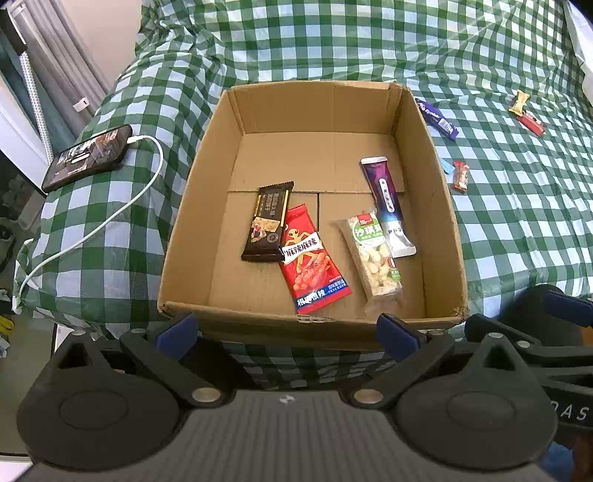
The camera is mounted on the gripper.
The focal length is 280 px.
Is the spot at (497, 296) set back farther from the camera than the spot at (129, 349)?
Yes

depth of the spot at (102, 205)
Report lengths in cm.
27.4

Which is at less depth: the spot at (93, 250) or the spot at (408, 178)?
spot at (93, 250)

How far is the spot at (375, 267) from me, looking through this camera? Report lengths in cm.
29.8

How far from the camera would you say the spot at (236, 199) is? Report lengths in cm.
39.8

